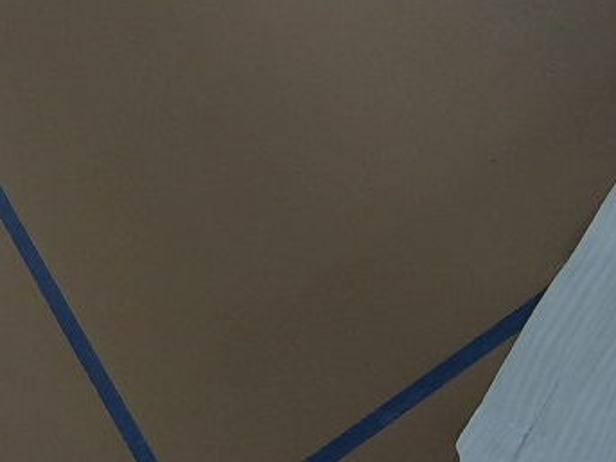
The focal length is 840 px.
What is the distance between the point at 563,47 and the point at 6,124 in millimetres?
356

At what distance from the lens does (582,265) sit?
473 millimetres

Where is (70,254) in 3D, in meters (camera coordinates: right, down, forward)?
(-0.144, 0.014, 0.499)

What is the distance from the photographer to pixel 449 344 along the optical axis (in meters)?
0.465

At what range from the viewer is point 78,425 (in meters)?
0.465

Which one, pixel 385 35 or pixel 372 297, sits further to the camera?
pixel 385 35

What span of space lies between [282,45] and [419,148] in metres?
0.113

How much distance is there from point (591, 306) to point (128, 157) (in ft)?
0.926

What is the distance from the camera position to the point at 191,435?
0.459 metres

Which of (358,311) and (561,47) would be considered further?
(561,47)

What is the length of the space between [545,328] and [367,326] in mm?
93

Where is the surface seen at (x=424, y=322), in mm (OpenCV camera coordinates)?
(63, 50, 470)

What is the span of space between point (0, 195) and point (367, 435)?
26.8 centimetres

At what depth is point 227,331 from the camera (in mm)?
476

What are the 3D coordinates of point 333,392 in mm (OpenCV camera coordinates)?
(13, 87, 461)

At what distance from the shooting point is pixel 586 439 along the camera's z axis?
1.456 feet

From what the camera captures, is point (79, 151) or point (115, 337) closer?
point (115, 337)

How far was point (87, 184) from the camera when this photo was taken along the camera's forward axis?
51.4 cm

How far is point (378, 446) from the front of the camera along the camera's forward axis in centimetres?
45.1

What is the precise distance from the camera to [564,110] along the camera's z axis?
1.656ft

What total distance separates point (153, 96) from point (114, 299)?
136 mm
